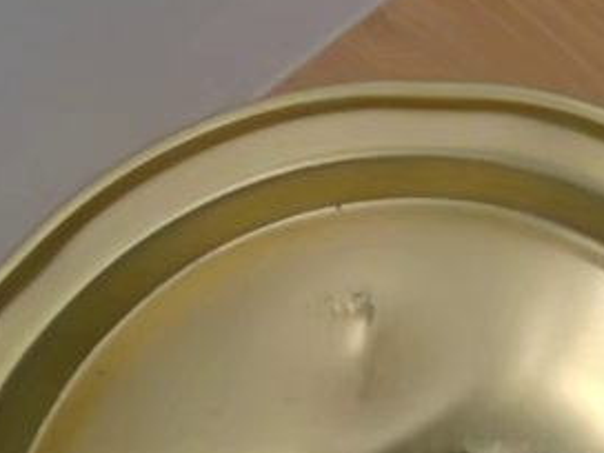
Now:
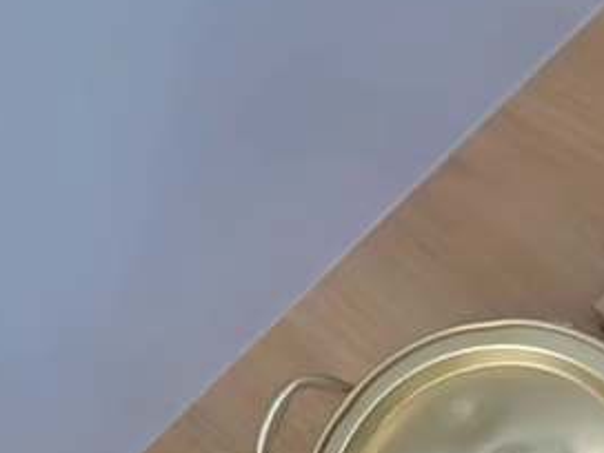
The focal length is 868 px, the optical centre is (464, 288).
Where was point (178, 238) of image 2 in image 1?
hidden
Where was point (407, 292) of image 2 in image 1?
hidden
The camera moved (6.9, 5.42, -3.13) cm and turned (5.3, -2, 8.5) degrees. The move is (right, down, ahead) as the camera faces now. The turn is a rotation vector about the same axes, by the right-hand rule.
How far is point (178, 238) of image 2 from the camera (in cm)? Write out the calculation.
Same point in image 1: hidden, so can't triangulate
Depth by eye ≈ 42.4 cm
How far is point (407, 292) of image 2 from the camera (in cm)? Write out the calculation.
Same point in image 1: hidden, so can't triangulate
Depth by eye ≈ 49.2 cm
